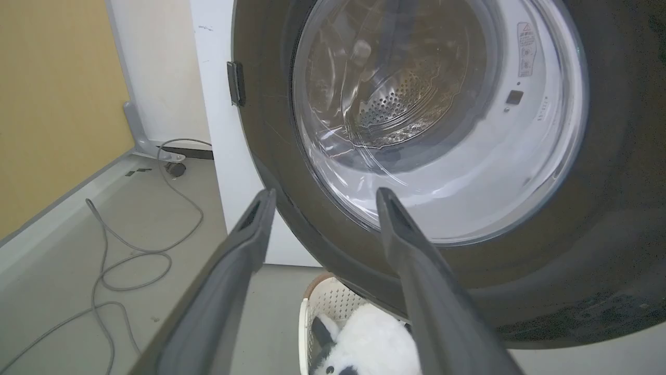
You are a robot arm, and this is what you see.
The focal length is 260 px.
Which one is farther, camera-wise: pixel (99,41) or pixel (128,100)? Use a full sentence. Out of pixel (99,41) and pixel (128,100), the one further from the camera is pixel (128,100).
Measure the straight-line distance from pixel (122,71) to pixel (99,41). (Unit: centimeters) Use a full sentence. Going straight from pixel (122,71) to pixel (99,41) covers 11.2 cm.
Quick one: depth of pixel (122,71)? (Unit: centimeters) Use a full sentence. Pixel (122,71) is at a depth of 84.9 cm.
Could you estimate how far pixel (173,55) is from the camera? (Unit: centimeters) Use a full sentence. The z-distance from the camera to pixel (173,55) is 85.2 cm.
